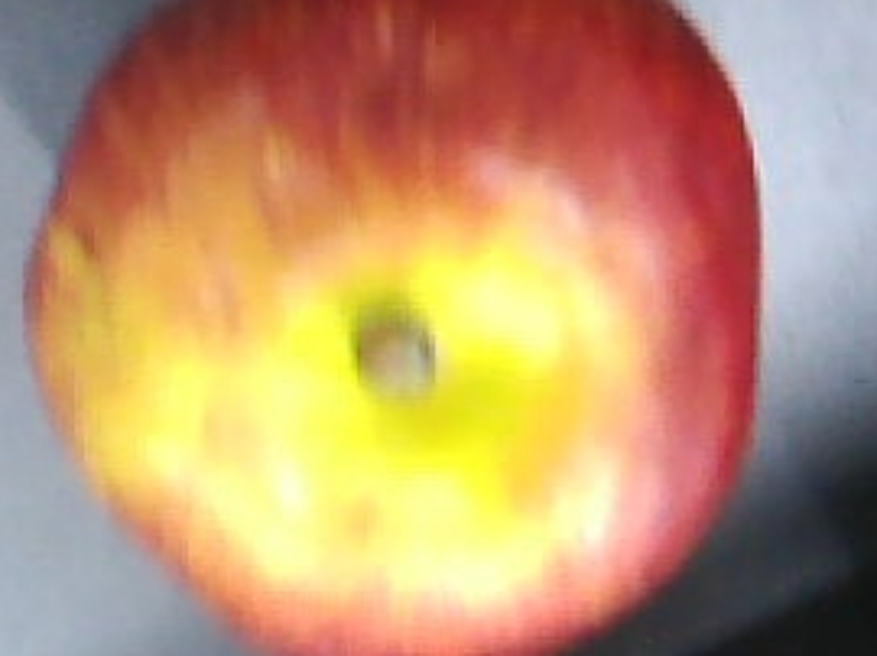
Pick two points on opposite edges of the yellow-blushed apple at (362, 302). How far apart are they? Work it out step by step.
Physical size ≈ 6.5 cm
Edge pixels: (27, 302), (758, 302)
Apparent size = 758 - 27 = 731 px
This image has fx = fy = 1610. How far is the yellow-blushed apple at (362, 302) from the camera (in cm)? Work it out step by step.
Distance from the camera = focal length * physical size / apparent size = 1610 * 6.5 / 731 = 14.3 cm
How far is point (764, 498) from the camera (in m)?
0.22
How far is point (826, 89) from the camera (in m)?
0.20
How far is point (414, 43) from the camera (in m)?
0.13
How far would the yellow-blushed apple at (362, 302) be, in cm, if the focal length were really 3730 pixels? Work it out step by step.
Distance from the camera = focal length * physical size / apparent size = 3730 * 6.5 / 731 = 33.2 cm
